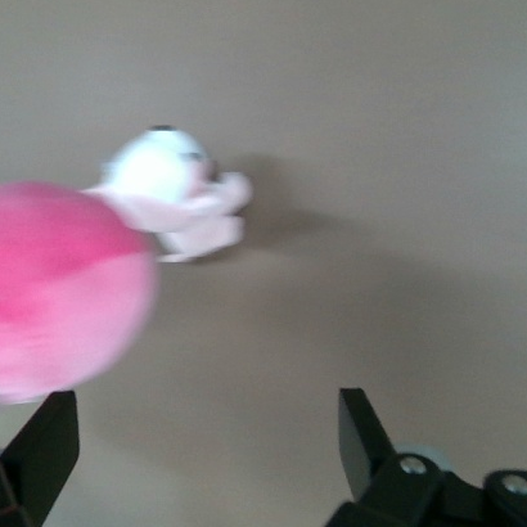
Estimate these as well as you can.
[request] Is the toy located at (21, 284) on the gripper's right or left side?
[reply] left
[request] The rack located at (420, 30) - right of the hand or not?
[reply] Can't see any rack.
